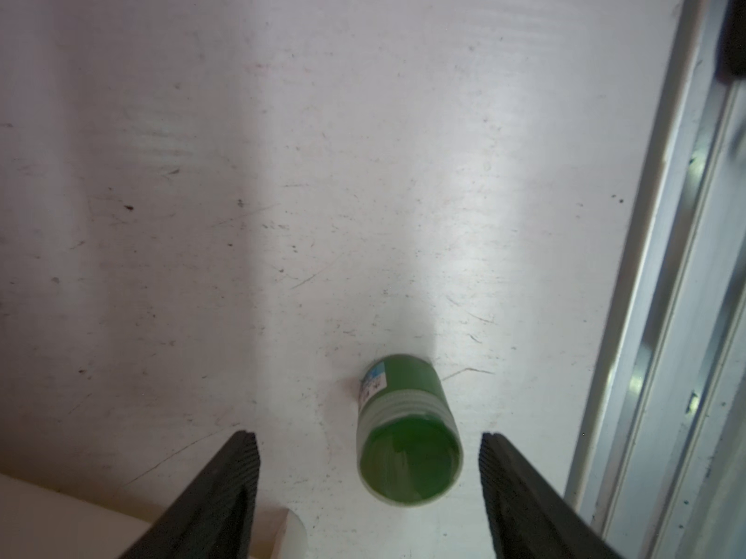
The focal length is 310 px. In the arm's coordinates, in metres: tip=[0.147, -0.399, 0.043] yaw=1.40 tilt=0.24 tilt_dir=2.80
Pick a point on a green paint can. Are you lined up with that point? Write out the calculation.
Green paint can: at (406, 431)
Going straight down, the gripper lands at: (377, 451)
Offset right in the image ≈ 0.009 m
Offset up in the image ≈ 0.009 m
Image right, in the arm's axes = (cos(yaw), sin(yaw)) = (cos(1.40), sin(1.40)) = (0.170, 0.985)
Image up, in the arm's axes = (-sin(yaw), cos(yaw)) = (-0.985, 0.170)
Move = offset right * image right + offset up * image up = 0.009 * (0.170, 0.985) + 0.009 * (-0.985, 0.170) = (-0.007, 0.010) m
New position = tip + move = (0.147, -0.399) + (-0.007, 0.010) = (0.140, -0.389) m
Distance to move = sqrt((-0.007)^2 + 0.010^2) = 0.012 m
Lined up (within 0.02 m)? 0.012 < 0.02, so yes
